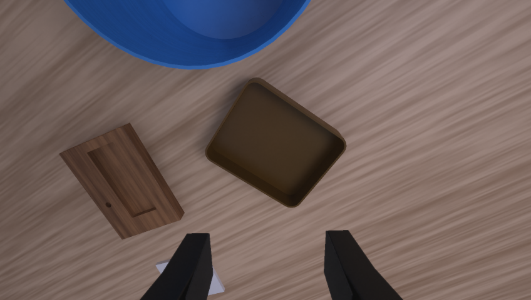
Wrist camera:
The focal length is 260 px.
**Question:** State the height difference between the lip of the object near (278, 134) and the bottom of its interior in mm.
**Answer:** 22 millimetres

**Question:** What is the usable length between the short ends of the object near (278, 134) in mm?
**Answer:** 105 millimetres

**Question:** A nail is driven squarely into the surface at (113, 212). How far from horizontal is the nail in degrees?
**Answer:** 90 deg

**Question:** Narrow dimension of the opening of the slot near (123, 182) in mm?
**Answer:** 32 millimetres

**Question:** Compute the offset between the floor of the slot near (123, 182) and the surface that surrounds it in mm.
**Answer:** 8 millimetres

